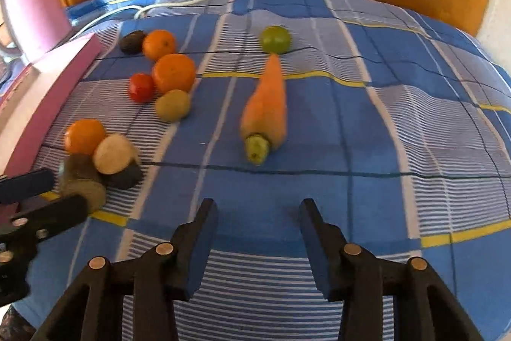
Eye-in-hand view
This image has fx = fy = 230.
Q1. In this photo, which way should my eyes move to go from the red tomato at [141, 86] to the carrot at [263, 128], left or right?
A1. right

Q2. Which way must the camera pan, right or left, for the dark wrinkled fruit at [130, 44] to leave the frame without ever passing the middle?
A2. right

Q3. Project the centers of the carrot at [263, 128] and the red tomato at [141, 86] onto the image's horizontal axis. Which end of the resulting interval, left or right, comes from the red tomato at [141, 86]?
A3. left

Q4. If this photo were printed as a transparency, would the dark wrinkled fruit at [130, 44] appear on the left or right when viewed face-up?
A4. left

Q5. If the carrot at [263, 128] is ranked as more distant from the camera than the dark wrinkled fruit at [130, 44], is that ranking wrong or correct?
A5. wrong

